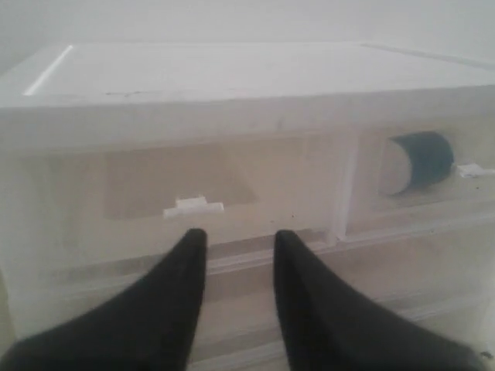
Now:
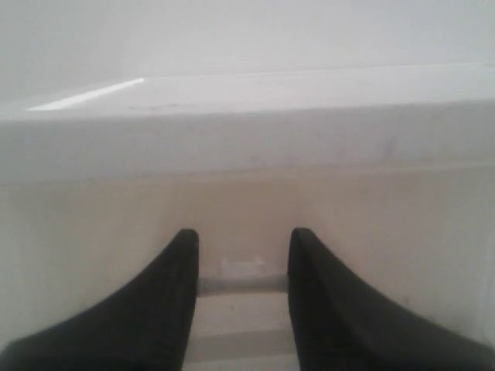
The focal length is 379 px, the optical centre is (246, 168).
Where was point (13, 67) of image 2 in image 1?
out of view
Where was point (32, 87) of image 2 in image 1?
out of view
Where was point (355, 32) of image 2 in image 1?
[257, 12]
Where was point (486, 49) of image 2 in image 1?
[358, 29]
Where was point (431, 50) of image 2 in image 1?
[318, 29]
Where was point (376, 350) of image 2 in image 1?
on the gripper
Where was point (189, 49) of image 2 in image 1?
[110, 20]
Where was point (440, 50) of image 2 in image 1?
[324, 29]
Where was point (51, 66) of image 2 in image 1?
out of view
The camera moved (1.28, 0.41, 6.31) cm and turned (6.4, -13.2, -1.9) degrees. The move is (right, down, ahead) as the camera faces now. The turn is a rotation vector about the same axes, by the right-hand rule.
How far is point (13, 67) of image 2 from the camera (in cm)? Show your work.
Same point in image 1: out of view, so can't triangulate
Estimated depth ≈ 32.8 cm
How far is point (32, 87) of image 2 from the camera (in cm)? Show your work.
Same point in image 1: out of view, so can't triangulate
Estimated depth ≈ 33.4 cm
